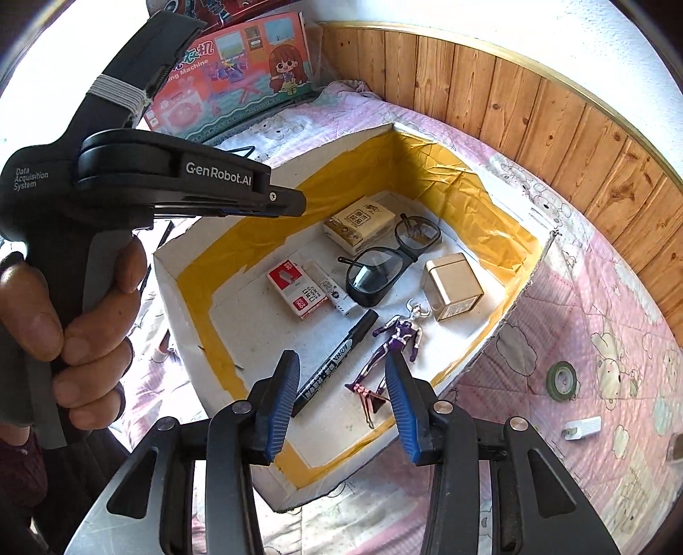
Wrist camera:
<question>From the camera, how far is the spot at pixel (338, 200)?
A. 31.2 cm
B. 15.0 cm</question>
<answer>A</answer>
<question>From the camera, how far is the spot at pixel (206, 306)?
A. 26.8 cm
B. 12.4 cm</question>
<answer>A</answer>
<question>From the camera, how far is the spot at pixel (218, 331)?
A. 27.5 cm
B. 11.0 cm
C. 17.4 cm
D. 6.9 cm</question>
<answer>A</answer>
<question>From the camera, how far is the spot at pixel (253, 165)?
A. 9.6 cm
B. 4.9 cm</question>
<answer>A</answer>
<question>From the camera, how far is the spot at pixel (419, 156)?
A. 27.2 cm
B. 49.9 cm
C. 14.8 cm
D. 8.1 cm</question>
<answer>A</answer>
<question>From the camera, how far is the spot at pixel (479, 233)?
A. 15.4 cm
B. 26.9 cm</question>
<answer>B</answer>
